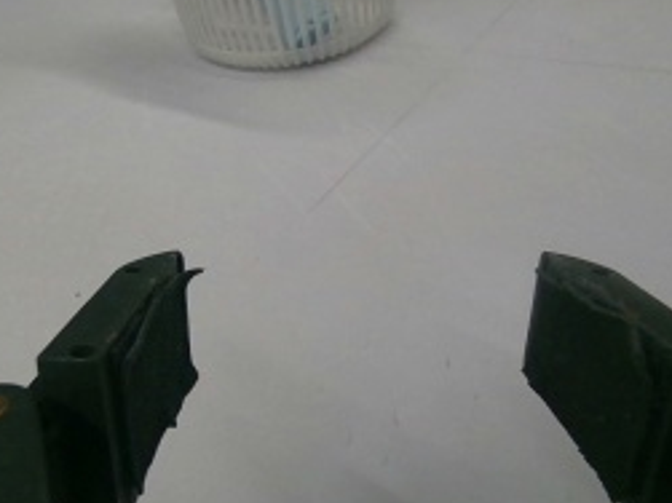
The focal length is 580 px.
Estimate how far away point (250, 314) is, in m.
0.187
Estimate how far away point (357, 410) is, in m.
0.155
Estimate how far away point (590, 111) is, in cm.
23.2
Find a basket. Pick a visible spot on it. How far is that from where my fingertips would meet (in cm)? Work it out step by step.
Where the fingertips would meet: pixel (358, 311), depth ≈ 11.2 cm
Basket: pixel (279, 6), depth ≈ 27.8 cm
Forward = object depth - fingertip depth = 27.8 - 11.2 = 16.6 cm
Right of the fingertips ≈ -2.4 cm
Down from the fingertips ≈ -13.6 cm
Total distance = sqrt(forward^2 + right^2 + down^2) = sqrt(16.6^2 + (-2.4)^2 + (-13.6)^2) = 21.6 cm
